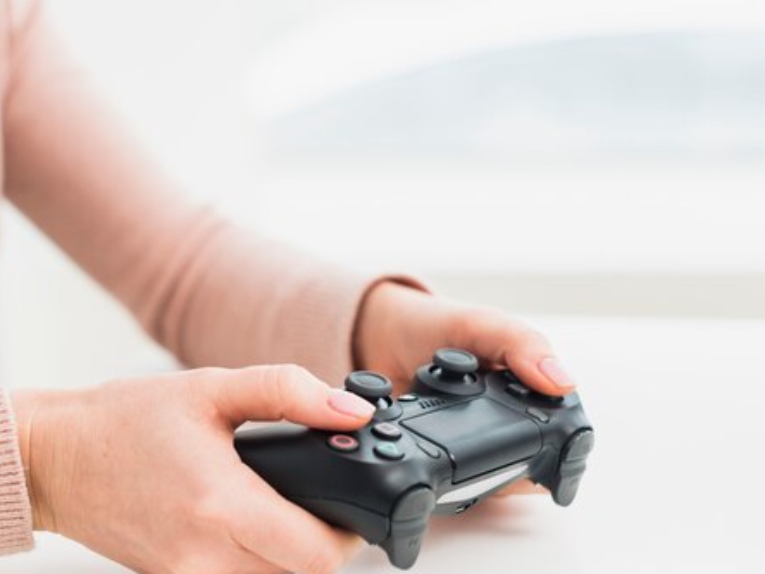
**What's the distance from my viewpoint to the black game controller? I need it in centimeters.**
65.5 centimetres.

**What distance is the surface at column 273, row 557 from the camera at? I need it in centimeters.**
65.1 centimetres.

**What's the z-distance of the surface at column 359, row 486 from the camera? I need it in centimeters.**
63.9 centimetres.

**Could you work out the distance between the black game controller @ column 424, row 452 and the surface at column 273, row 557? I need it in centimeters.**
7.0 centimetres.

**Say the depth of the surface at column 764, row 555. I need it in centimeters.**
69.6 centimetres.

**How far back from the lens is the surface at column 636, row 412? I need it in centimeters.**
83.8 centimetres.

